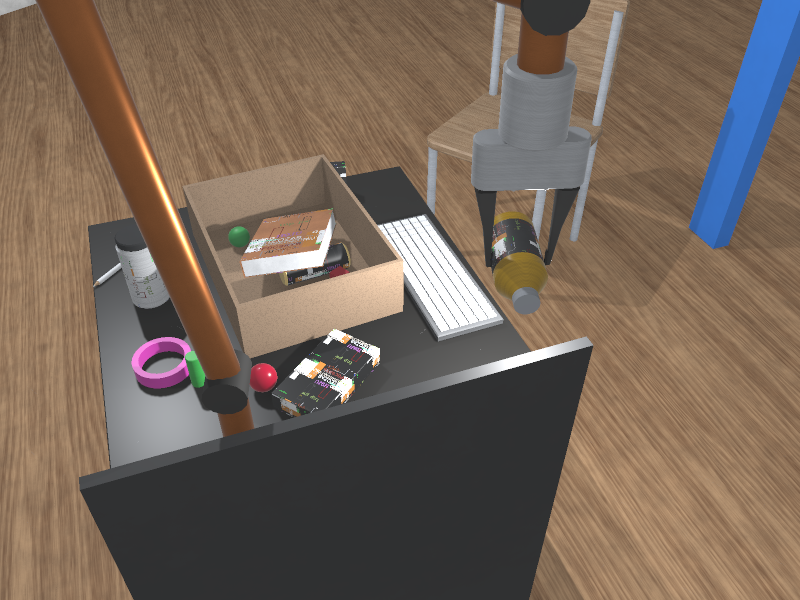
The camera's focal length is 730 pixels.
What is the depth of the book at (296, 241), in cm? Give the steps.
Real size ≈ 16.6 cm
Endpoints: (246, 249), (332, 236)
Size in pixels = √((332 − 246)² + (249 − 236)²) = 87 px
Depth = focal length × real size / size in pixels = 730 × 16.6 / 87 = 139.3 cm
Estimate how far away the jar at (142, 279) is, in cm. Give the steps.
Real size ≈ 15.7 cm
Endpoints: (120, 230), (155, 307)
Size in pixels = √((155 − 120)² + (307 − 230)²) = 85 px
Depth = focal length × real size / size in pixels = 730 × 15.7 / 85 = 134.8 cm
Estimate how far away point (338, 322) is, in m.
1.31
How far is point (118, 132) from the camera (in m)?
0.70
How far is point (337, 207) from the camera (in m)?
1.54
